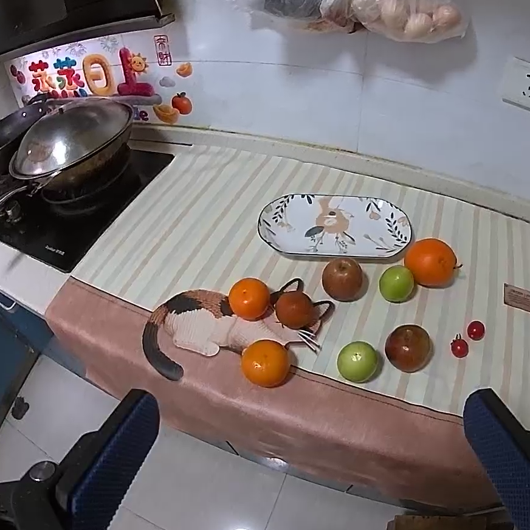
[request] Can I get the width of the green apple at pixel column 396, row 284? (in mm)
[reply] 58
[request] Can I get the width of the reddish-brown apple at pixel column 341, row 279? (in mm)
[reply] 66
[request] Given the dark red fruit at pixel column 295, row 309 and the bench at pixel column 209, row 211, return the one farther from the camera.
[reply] bench
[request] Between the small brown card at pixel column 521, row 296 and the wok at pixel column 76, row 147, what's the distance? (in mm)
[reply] 908
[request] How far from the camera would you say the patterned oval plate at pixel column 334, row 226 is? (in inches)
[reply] 27.1
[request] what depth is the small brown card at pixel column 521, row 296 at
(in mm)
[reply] 601
